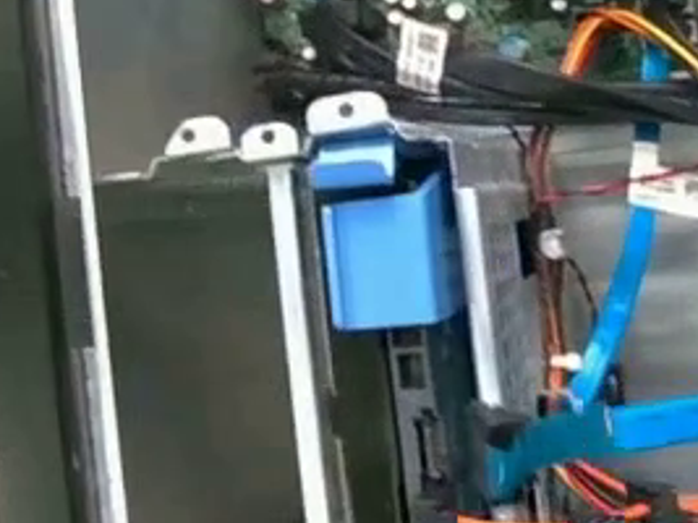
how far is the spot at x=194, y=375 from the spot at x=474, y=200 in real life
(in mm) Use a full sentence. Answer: The distance from the spot at x=474, y=200 to the spot at x=194, y=375 is 120 mm.
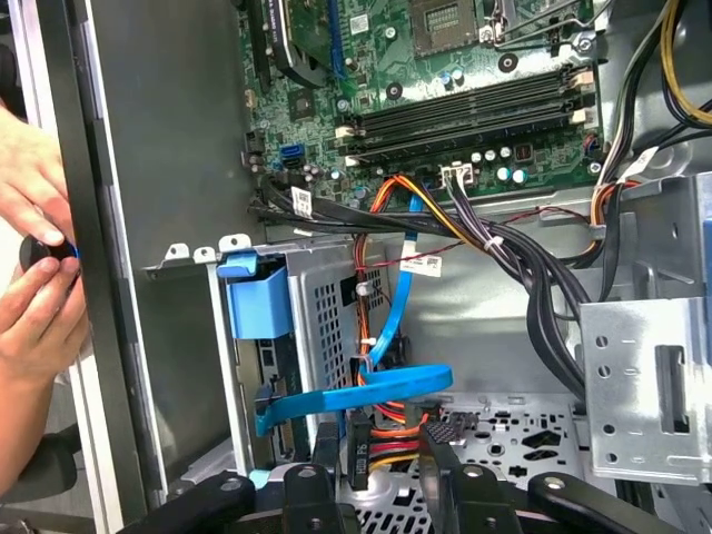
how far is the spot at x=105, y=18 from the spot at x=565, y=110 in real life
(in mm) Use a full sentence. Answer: The distance from the spot at x=565, y=110 to the spot at x=105, y=18 is 249 mm.
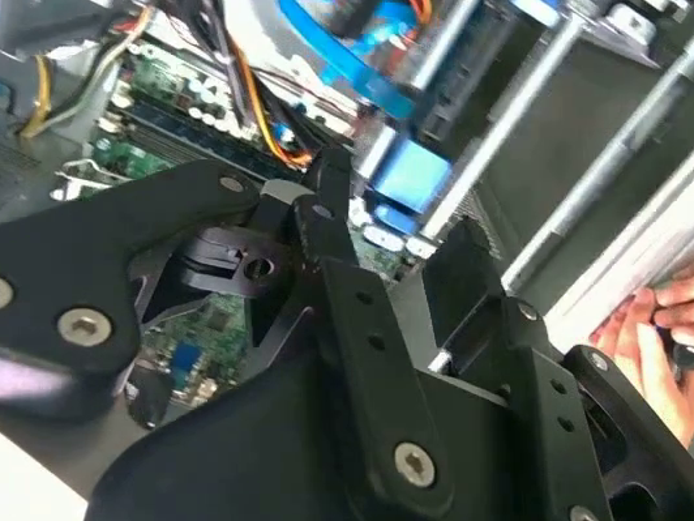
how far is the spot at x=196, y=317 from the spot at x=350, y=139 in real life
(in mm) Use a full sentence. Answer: The distance from the spot at x=350, y=139 to the spot at x=196, y=317 is 219 mm.
